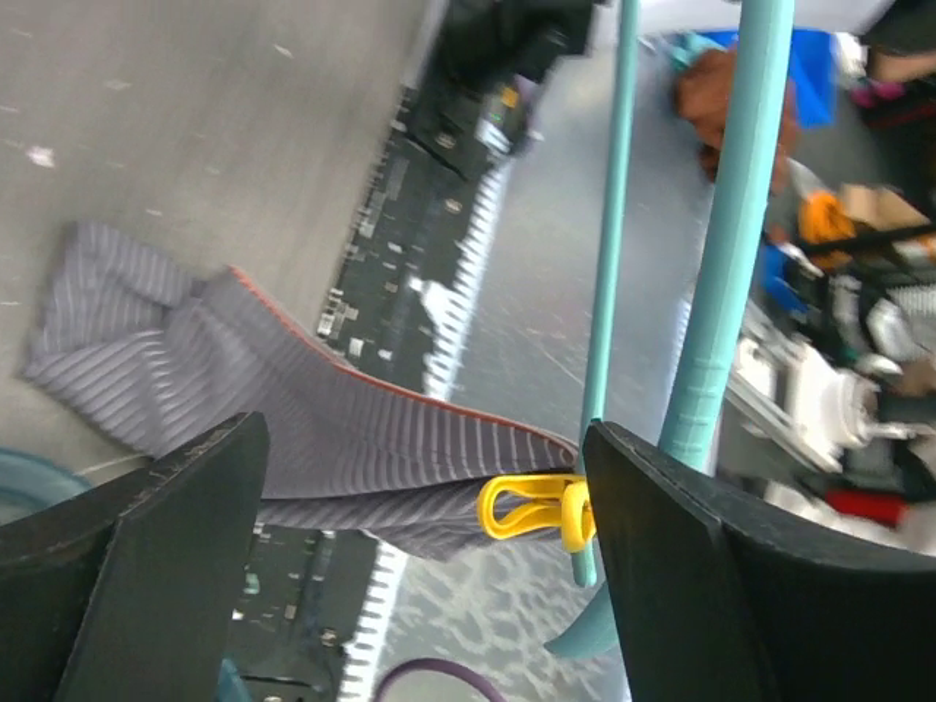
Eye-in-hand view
### Could you work out how far sideways the hand must move to line up with the striped cloth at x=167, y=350? Round it.
Left 15 cm.

### How far must the jaws travel forward to reach the level of the striped cloth? Round it.
15 cm.

